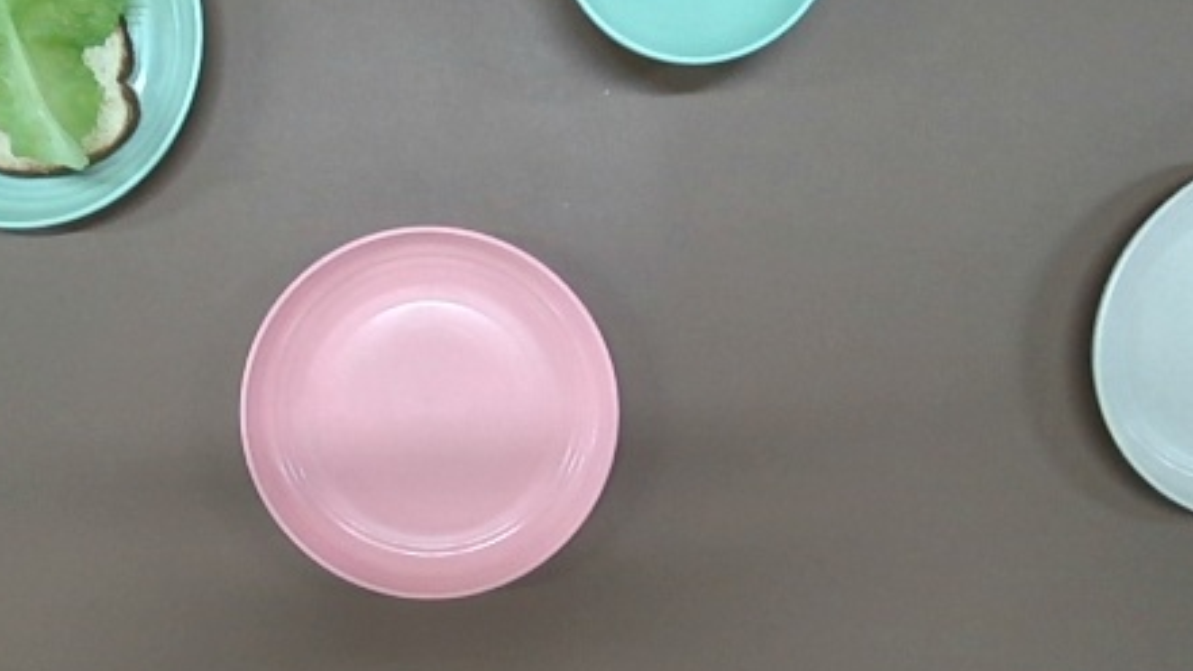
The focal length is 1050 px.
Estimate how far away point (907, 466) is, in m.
0.57
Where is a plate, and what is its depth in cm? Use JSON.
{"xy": [431, 409], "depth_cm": 57.2}
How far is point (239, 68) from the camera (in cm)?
54.9
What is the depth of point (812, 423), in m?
0.57
